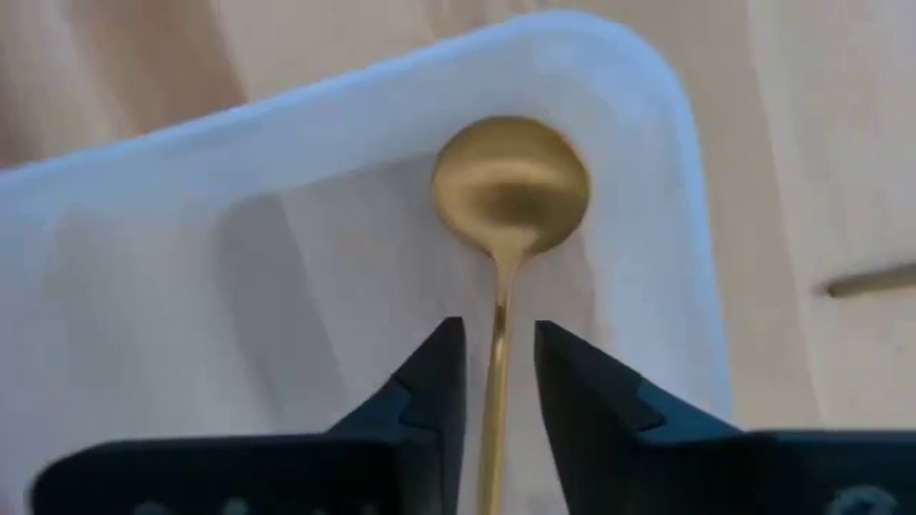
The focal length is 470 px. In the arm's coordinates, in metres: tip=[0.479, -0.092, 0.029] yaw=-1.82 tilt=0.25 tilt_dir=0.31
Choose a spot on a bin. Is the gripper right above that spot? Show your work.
Bin: at (288, 215)
Going straight down, the gripper lands at: (515, 309)
Error right in the picture ≈ -0.071 m
Error up in the picture ≈ 0.026 m
Picture right, in the arm's axes = (cos(yaw), sin(yaw)) = (cos(-1.82), sin(-1.82)) = (-0.247, -0.969)
Picture up, in the arm's axes = (-sin(yaw), cos(yaw)) = (0.969, -0.247)
Move = error right × picture right + error up × picture up = -0.071 × (-0.247, -0.969) + 0.026 × (0.969, -0.247) = (0.043, 0.062) m
New position = tip + move = (0.479, -0.092) + (0.043, 0.062) = (0.522, -0.030) m
Length of the move = √(0.043² + 0.062²) = 0.075 m
Lined up (within 0.02 m)? 0.075 ≥ 0.02, so no
